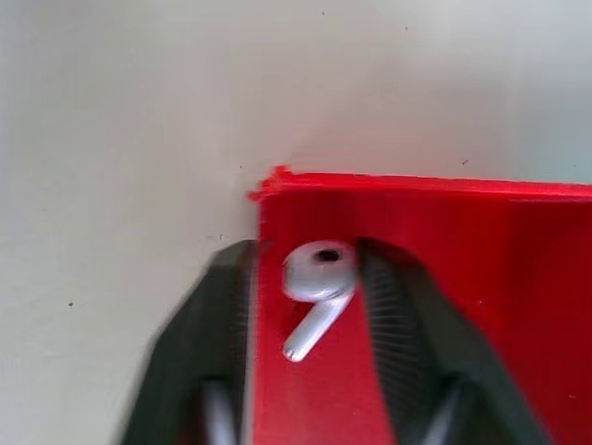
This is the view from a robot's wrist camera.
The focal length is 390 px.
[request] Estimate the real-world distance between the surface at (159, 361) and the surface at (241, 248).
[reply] 29 mm.
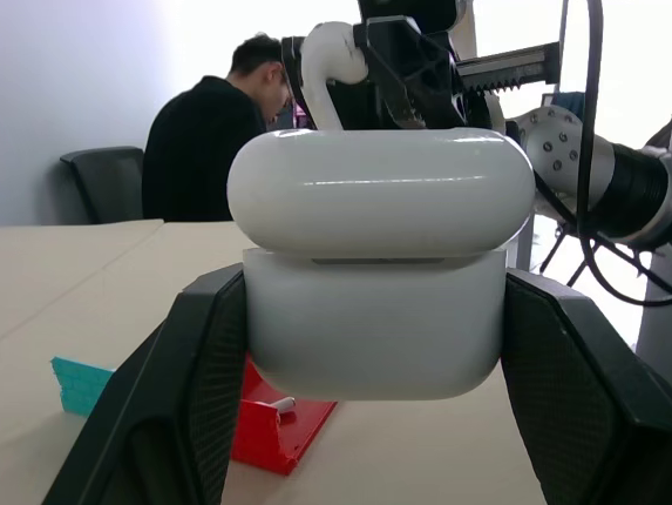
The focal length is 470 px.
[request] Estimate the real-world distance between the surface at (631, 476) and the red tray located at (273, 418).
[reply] 218 mm.
